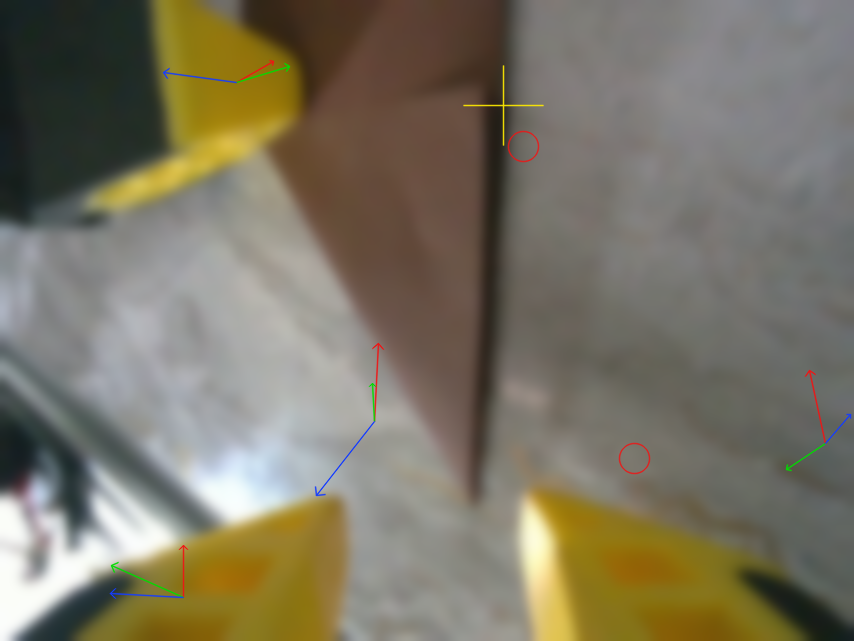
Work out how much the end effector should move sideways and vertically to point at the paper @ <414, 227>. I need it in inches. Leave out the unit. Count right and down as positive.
-0.2, -1.6
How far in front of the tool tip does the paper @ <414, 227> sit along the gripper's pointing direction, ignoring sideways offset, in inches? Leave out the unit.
2.0
